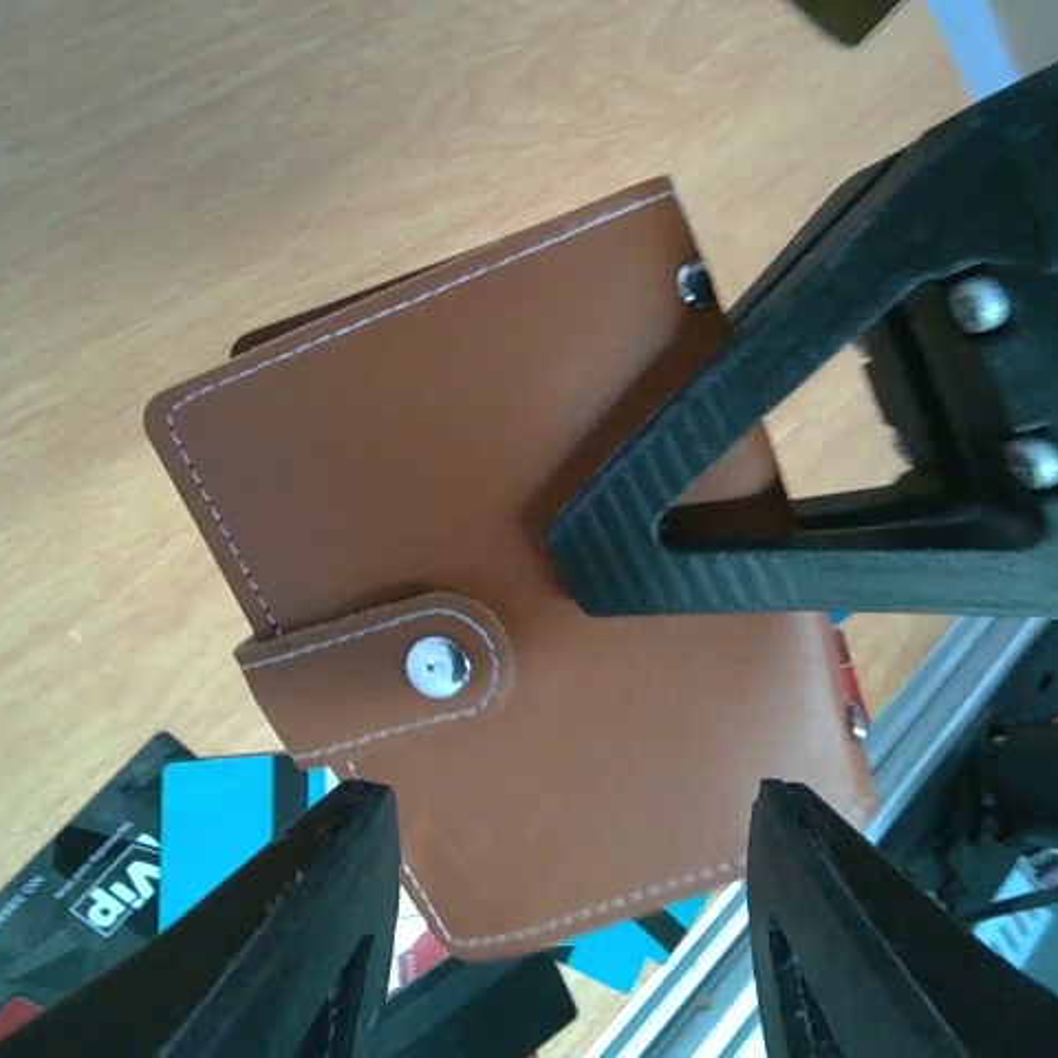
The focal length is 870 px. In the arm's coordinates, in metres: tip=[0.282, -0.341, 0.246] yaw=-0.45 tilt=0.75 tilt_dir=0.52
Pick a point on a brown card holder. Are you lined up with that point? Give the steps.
Brown card holder: at (378, 463)
Where the gripper would land if it went straight down: (442, 775)
Error right in the picture ≈ -0.015 m
Error up in the picture ≈ 0.045 m
Picture right, in the arm's axes = (cos(yaw), sin(yaw)) = (cos(-0.45), sin(-0.45)) = (0.900, -0.435)
Picture up, in the arm's axes = (-sin(yaw), cos(yaw)) = (0.435, 0.900)
Move = error right × picture right + error up × picture up = -0.015 × (0.900, -0.435) + 0.045 × (0.435, 0.900) = (0.006, 0.047) m
Target = tip + move = (0.282, -0.341) + (0.006, 0.047) = (0.288, -0.294) m
Distance to move = √(0.006² + 0.047²) = 0.047 m
Lined up (within 0.02 m)? 0.047 ≥ 0.02, so no
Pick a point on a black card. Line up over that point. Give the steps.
Black card: at (82, 898)
Where the gripper would land if it went straight down: (442, 775)
Error right in the picture ≈ -0.051 m
Error up in the picture ≈ -0.062 m
Picture right, in the arm's axes = (cos(yaw), sin(yaw)) = (cos(-0.45), sin(-0.45)) = (0.900, -0.435)
Picture up, in the arm's axes = (-sin(yaw), cos(yaw)) = (0.435, 0.900)
Move = error right × picture right + error up × picture up = -0.051 × (0.900, -0.435) + (-0.062) × (0.435, 0.900) = (-0.073, -0.034) m
Target = tip + move = (0.282, -0.341) + (-0.073, -0.034) = (0.209, -0.375) m
Distance to move = √((-0.073)² + (-0.034)²) = 0.081 m
Lined up before moving (within 0.02 m)? 0.081 ≥ 0.02, so no
